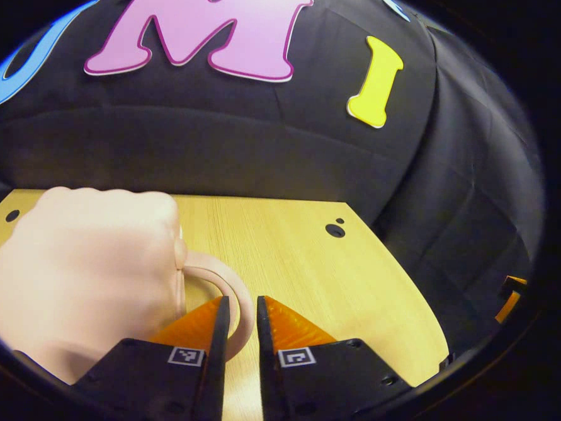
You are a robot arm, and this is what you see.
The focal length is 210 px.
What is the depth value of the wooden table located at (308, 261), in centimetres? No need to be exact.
Depth: 42 centimetres.

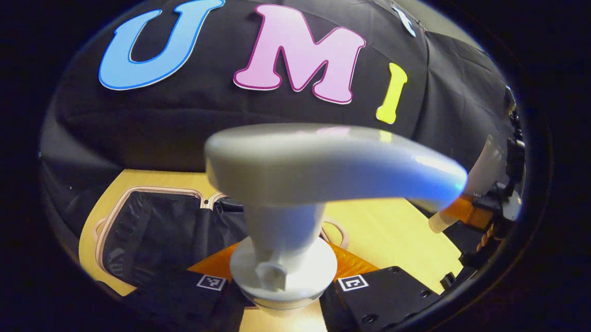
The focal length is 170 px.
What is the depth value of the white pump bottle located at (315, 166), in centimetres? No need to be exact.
Depth: 4 centimetres.

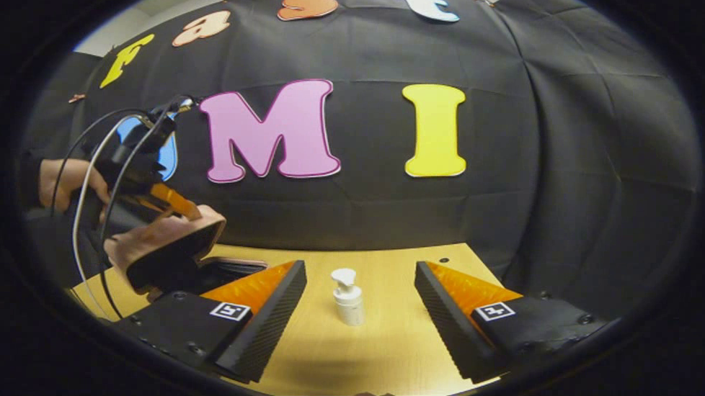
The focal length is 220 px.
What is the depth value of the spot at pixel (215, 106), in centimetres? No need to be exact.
Depth: 44 centimetres.

